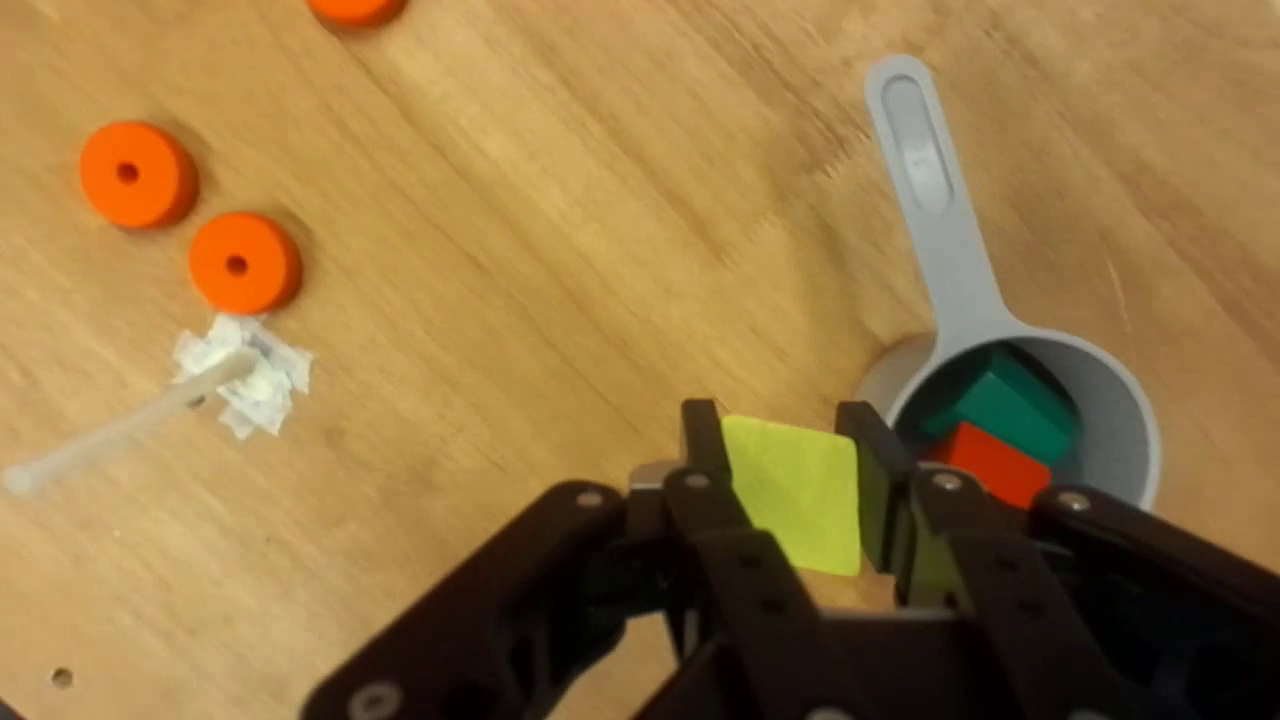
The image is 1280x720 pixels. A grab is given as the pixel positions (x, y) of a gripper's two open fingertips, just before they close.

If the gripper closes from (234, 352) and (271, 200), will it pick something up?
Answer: No

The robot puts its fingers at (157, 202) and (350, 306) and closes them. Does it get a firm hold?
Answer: No

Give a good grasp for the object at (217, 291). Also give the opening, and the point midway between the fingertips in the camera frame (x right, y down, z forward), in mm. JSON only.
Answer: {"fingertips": [[170, 270], [332, 267]], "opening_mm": 59, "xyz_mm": [-143, -35, 267]}

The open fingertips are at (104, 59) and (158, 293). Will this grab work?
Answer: Yes

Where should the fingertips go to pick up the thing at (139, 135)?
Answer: [[143, 257], [149, 92]]

